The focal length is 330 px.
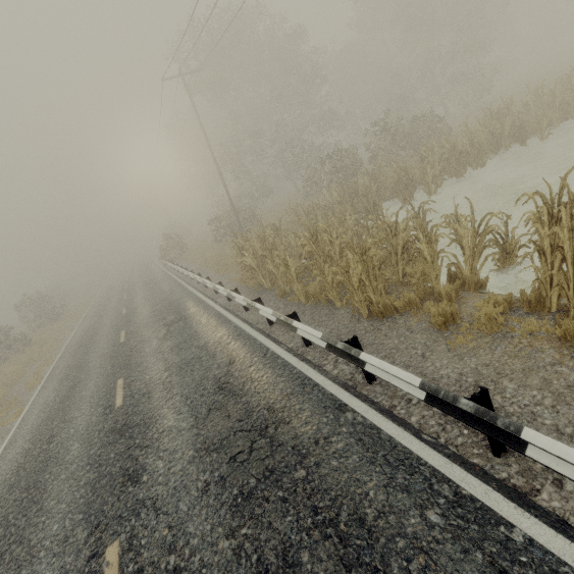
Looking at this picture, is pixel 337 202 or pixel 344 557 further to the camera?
pixel 337 202

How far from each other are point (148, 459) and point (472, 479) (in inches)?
193

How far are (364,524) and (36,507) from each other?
603cm

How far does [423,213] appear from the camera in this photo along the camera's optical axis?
10.0 metres

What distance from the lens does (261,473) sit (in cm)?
428

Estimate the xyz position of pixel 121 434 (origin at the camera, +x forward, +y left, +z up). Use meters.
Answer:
(6.63, 3.38, -3.02)

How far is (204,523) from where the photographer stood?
156 inches

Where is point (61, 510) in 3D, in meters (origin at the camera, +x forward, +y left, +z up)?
(5.35, 3.73, -3.69)

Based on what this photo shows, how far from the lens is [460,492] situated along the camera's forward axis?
315 cm

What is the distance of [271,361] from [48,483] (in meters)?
4.88

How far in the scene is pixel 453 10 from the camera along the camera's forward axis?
2754cm

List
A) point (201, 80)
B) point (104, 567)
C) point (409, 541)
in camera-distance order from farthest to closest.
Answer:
1. point (201, 80)
2. point (104, 567)
3. point (409, 541)

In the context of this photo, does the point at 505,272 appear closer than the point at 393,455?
No

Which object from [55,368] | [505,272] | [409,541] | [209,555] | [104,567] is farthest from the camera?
[55,368]

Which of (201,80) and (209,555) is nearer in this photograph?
(209,555)

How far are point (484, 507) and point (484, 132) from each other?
49.6 feet

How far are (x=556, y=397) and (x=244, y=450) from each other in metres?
4.00

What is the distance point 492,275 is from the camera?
7.81 meters

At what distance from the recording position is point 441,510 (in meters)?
3.07

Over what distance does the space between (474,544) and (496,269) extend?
5.99m

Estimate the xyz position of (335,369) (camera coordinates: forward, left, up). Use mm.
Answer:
(5860, -874, -1477)

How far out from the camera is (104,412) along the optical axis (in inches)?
313

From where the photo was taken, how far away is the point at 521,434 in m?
2.62
